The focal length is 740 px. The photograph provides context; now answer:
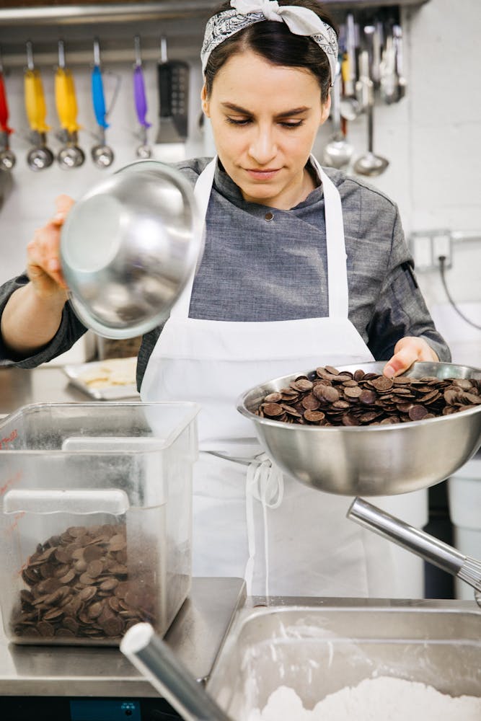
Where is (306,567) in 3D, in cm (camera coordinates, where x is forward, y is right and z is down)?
(135, 12, 38)

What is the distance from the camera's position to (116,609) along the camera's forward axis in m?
0.86

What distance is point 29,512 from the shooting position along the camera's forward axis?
873 mm

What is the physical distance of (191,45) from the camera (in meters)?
2.68

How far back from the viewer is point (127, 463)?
2.78 ft

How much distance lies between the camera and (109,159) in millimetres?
2711

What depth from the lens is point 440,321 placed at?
2.72 metres

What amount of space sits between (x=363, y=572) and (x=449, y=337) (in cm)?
152

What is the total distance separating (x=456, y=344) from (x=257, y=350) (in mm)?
1522

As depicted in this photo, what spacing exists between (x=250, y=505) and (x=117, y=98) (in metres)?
2.01

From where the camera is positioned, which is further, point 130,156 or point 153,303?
point 130,156

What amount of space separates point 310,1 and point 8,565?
105cm

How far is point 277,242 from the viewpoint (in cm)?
137

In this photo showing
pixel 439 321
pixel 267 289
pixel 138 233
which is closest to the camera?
pixel 138 233

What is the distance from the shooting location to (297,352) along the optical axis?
132cm

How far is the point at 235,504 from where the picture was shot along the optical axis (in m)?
1.31

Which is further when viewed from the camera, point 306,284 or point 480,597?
point 306,284

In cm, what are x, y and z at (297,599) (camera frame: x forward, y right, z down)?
(101, 8, 33)

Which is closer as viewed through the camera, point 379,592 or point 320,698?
point 320,698

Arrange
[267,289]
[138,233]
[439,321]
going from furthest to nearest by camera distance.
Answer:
[439,321], [267,289], [138,233]

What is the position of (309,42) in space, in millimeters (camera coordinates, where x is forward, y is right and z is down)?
(1196, 113, -518)

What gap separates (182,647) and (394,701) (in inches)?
10.6

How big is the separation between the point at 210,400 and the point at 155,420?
288mm
